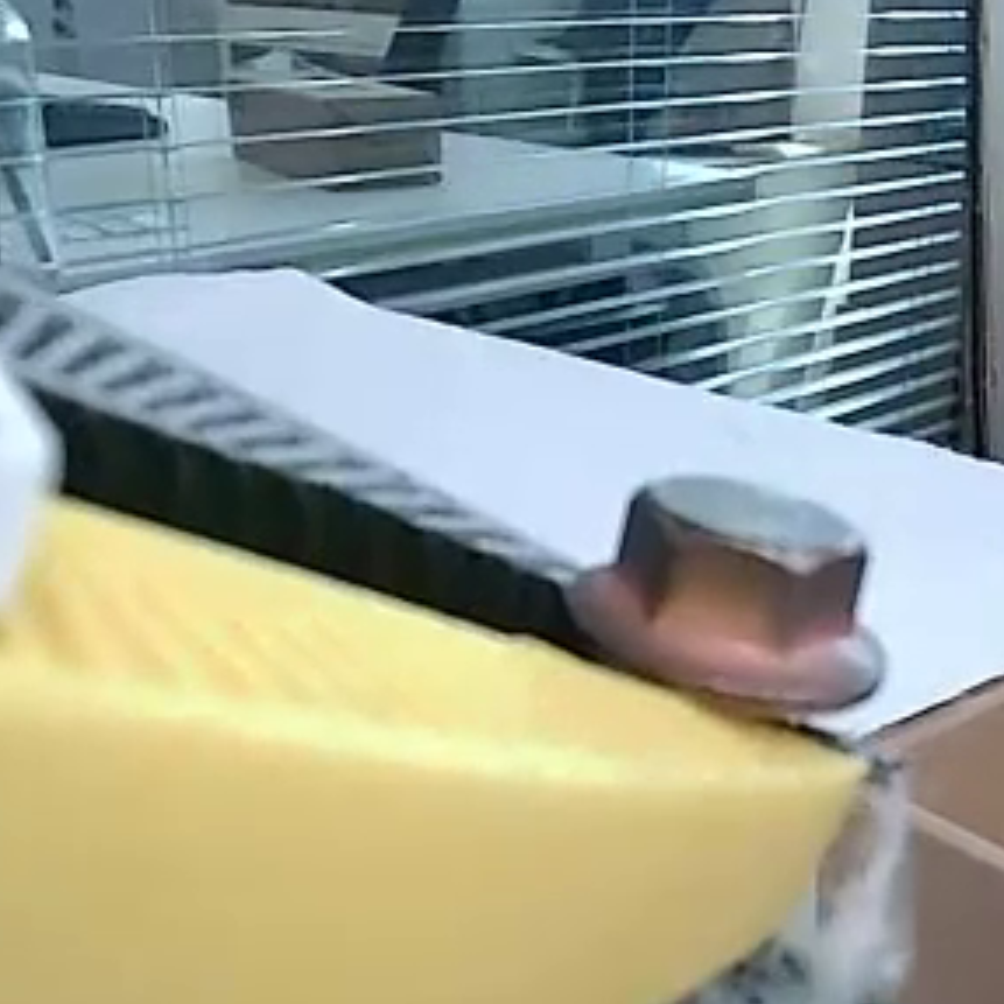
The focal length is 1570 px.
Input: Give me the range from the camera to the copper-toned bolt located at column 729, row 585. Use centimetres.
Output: Approx. 9.8 cm
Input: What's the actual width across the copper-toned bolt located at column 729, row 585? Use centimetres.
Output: Approx. 1.7 cm
